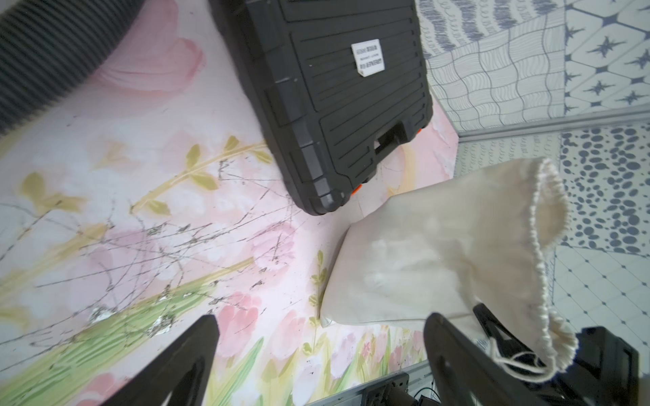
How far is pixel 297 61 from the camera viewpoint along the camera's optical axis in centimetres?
24.0

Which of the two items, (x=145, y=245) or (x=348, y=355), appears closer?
(x=145, y=245)

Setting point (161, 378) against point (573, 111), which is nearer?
point (161, 378)

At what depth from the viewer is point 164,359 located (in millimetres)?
70

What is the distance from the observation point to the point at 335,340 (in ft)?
1.350

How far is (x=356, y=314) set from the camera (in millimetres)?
327

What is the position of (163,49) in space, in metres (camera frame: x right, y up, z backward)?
(-0.155, 0.137, -0.225)

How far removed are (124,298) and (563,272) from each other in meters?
0.920

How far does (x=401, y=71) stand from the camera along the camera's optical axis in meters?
0.388

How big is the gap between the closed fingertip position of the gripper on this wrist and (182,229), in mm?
209

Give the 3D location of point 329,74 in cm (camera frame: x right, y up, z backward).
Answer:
(1.0, 13.7, -27.2)

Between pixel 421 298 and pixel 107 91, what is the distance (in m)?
0.370

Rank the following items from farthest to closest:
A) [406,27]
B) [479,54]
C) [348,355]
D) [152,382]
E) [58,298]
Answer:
[479,54], [348,355], [406,27], [58,298], [152,382]

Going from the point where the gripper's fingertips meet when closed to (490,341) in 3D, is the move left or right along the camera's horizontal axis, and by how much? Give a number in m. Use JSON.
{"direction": "right", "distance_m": 0.161}

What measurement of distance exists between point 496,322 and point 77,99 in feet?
1.334

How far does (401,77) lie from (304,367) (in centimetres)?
47.5

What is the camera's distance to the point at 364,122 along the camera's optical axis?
32.2 cm

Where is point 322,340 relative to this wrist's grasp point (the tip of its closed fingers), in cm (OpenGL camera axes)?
(0.2, -17.8, -29.5)

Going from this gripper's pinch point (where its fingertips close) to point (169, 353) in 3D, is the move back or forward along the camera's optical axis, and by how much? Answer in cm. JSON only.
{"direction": "back", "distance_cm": 2.3}

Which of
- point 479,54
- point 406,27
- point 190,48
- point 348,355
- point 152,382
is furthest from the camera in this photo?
point 479,54

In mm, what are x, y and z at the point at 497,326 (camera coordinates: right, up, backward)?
(163, -111, -209)

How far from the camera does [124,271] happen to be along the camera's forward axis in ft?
0.695

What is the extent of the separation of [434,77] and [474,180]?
1.814 ft

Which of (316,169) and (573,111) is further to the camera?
(573,111)

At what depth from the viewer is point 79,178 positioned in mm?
190

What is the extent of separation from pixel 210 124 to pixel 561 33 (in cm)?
68.9

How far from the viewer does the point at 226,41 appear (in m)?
0.256
